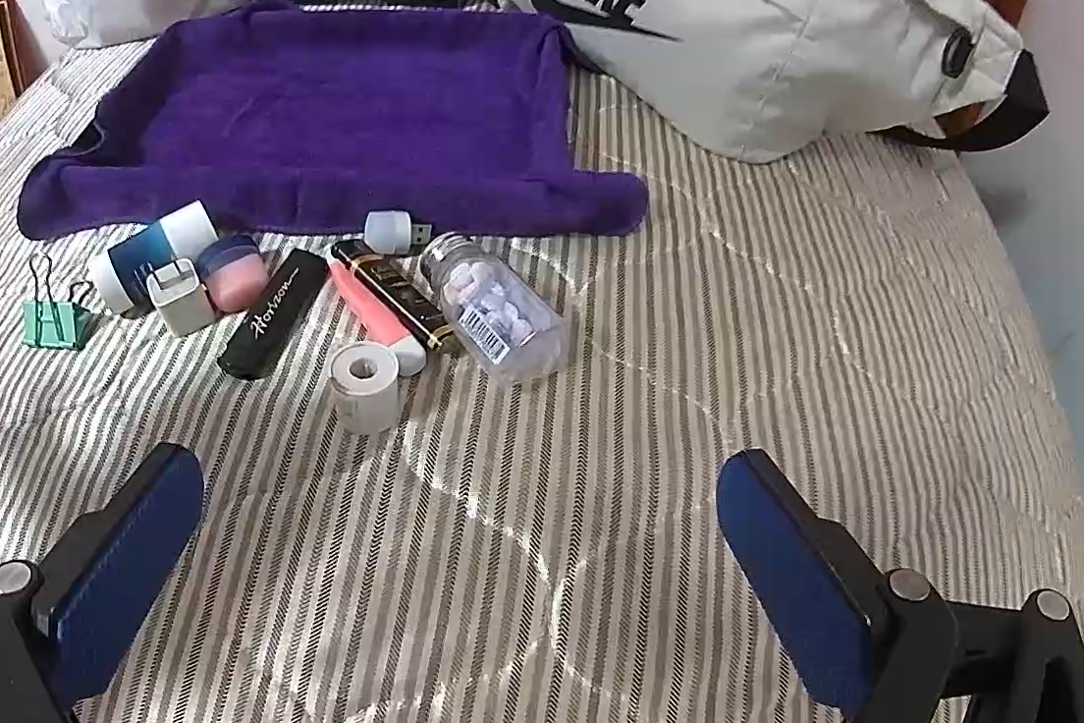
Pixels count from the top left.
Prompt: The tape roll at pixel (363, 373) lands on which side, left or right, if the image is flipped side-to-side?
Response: Right

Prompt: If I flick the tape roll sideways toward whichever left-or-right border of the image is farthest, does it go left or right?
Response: Right

